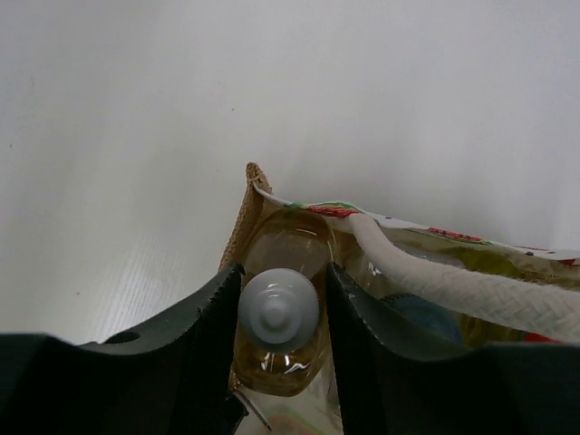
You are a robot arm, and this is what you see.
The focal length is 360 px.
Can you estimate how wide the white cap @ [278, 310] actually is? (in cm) around 2.9 cm
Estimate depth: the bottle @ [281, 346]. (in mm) around 129 mm
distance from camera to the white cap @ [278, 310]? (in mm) around 126 mm
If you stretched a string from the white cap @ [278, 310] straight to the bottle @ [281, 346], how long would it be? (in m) around 0.014 m
